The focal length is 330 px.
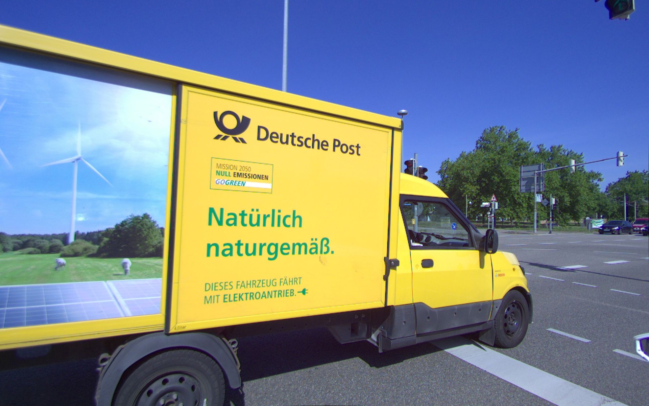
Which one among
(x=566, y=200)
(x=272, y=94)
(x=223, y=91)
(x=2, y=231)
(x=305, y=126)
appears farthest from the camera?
(x=566, y=200)

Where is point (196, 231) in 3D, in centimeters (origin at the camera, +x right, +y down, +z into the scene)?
(-79, 15, 201)

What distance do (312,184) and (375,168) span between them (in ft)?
2.80

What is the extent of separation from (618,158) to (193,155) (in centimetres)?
3628

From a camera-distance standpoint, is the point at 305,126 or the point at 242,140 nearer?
the point at 242,140

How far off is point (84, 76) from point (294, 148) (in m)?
1.23

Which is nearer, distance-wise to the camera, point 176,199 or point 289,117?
point 176,199

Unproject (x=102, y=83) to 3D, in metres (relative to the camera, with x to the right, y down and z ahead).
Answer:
(-1.18, -0.62, 1.75)

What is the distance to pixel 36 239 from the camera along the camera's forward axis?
165 centimetres

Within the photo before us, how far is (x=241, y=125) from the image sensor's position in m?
2.14

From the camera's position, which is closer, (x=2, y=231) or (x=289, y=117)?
(x=2, y=231)

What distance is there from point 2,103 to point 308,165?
1.64m

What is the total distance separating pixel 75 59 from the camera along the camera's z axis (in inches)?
66.3

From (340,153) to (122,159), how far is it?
1.41 metres

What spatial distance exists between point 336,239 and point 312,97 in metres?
0.98

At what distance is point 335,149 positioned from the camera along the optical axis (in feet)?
8.10

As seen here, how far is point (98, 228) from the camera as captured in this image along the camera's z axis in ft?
5.66

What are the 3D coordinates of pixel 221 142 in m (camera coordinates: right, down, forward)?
(-0.66, -0.38, 2.07)

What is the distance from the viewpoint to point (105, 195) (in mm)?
1780

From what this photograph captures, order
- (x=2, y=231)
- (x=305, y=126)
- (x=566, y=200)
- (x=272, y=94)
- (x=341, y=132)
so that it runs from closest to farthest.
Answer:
(x=2, y=231) → (x=272, y=94) → (x=305, y=126) → (x=341, y=132) → (x=566, y=200)

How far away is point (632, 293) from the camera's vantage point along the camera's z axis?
642 centimetres

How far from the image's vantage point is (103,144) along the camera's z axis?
5.78 ft

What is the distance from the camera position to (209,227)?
2038 mm
